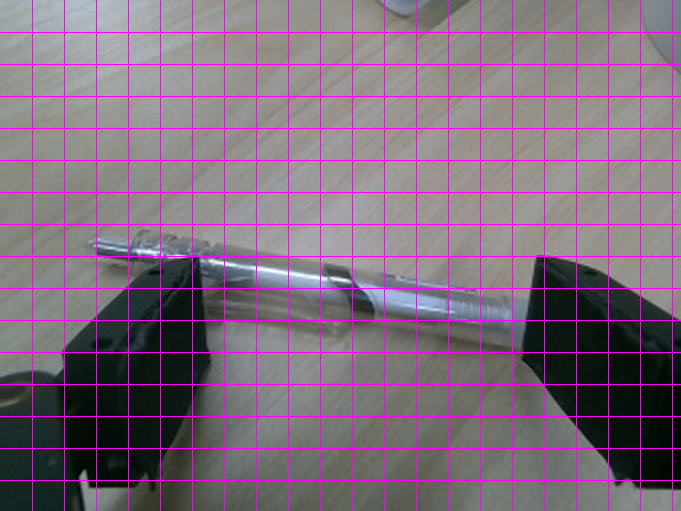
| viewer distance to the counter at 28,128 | 12.2 cm |
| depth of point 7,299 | 10.2 cm |
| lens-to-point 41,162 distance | 11.9 cm |
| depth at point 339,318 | 11.2 cm |
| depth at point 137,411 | 6.3 cm |
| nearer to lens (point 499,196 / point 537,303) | point 537,303 |
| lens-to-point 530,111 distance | 15.3 cm |
